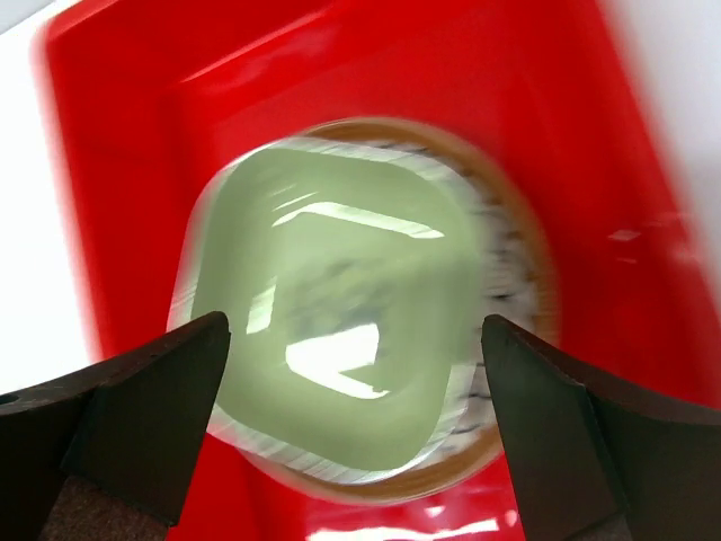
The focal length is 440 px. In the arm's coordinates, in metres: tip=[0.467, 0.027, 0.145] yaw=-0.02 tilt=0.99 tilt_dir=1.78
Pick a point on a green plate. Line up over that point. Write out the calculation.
Green plate: at (336, 253)
Where the gripper would land: (399, 318)
Error right in the image ≈ -0.034 m
Error up in the image ≈ 0.031 m
Image right, in the arm's axes = (cos(yaw), sin(yaw)) = (cos(-0.02), sin(-0.02)) = (1.000, -0.020)
Image up, in the arm's axes = (-sin(yaw), cos(yaw)) = (0.020, 1.000)
Move = error right × image right + error up × image up = -0.034 × (1.000, -0.020) + 0.031 × (0.020, 1.000) = (-0.033, 0.032) m
Goal = tip + move = (0.467, 0.027) + (-0.033, 0.032) = (0.434, 0.059) m
Length of the move = √((-0.033)² + 0.032²) = 0.046 m
Lined up to begin with (within 0.02 m)? 0.046 ≥ 0.02, so no
